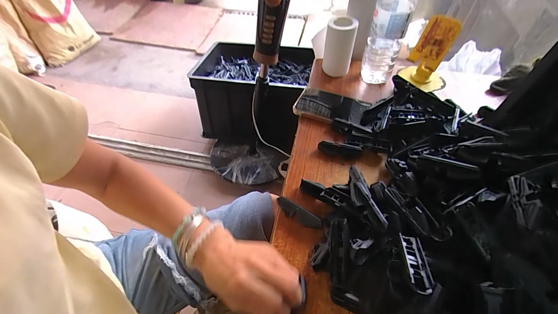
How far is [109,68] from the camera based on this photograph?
1.66 meters

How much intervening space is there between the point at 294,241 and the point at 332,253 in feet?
0.19

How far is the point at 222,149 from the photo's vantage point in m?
1.16

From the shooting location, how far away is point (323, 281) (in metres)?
0.32

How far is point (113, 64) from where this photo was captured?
1.68m

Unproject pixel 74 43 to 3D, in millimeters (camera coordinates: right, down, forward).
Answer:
(-1341, -745, 1707)

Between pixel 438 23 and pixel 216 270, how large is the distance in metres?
0.58

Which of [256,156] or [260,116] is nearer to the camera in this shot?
[260,116]

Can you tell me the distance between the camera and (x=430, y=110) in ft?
1.50

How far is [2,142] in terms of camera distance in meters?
0.19

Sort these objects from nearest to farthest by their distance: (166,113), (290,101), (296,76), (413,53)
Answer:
(413,53) → (290,101) → (296,76) → (166,113)

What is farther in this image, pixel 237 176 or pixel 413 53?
pixel 237 176

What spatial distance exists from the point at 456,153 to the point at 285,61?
1104mm

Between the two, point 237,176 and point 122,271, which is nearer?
point 122,271

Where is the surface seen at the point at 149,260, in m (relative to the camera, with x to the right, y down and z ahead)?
(-0.209, 0.166, 0.419)

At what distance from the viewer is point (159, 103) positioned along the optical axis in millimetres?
1496

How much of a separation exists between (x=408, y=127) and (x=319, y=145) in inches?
5.98

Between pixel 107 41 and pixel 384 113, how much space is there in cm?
222.9

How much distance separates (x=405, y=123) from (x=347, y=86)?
0.565ft

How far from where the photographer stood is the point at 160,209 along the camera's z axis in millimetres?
332

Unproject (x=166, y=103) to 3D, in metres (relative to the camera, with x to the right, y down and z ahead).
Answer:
(-0.640, -0.302, 1.479)

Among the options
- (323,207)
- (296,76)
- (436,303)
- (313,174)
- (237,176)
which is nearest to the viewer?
(436,303)

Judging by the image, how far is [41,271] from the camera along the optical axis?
0.20 metres
